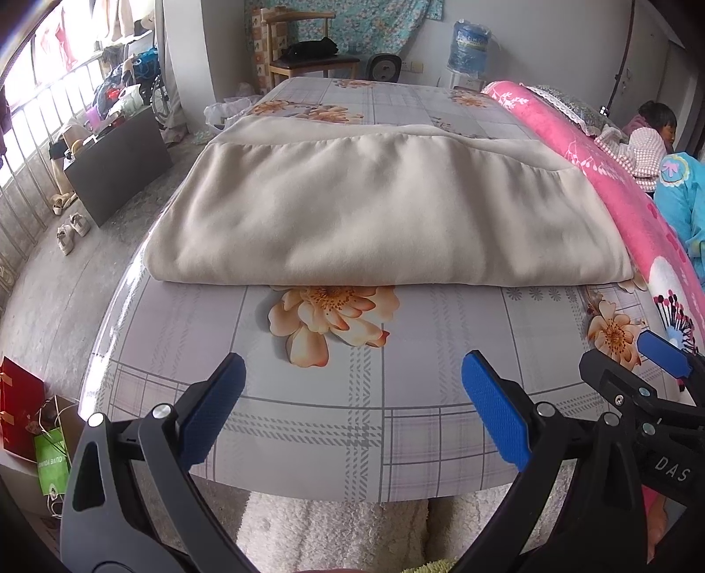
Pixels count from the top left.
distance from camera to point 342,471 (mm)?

124 mm

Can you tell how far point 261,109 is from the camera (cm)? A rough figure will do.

40 cm

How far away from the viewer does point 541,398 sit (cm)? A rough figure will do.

14 cm

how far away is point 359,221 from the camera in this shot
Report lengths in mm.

190 mm

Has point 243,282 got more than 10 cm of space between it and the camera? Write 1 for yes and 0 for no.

1

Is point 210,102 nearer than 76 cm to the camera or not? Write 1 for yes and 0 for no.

0

